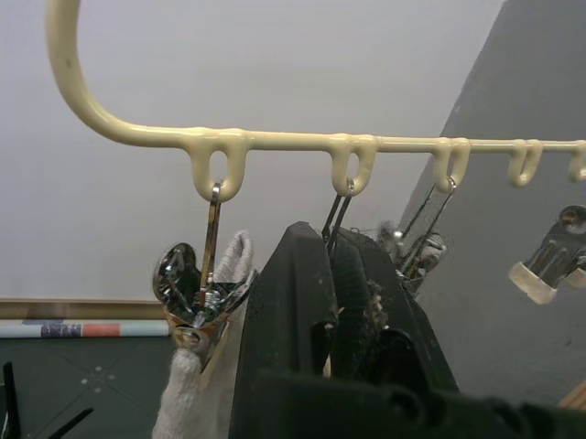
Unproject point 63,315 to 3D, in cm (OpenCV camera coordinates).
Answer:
(-61.4, 26.0, 94.7)

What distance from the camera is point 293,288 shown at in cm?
6.8

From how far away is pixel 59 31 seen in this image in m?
0.09

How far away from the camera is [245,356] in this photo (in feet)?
0.22

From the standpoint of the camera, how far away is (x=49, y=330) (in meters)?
0.92

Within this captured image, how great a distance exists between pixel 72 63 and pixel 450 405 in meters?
0.11

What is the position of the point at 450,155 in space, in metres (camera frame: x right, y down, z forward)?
(0.066, -0.026, 0.152)

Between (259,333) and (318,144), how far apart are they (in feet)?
0.24

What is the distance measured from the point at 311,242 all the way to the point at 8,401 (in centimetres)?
95.4

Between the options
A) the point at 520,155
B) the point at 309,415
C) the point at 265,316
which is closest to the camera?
the point at 309,415

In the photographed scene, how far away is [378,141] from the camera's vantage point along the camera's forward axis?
13.0cm

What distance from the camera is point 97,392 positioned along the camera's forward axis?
853 mm

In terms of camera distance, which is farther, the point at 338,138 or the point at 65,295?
the point at 65,295

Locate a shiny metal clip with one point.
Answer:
[198,292]

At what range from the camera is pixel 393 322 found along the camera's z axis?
65 millimetres

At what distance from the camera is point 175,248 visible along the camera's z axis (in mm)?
119

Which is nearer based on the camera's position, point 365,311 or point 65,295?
point 365,311
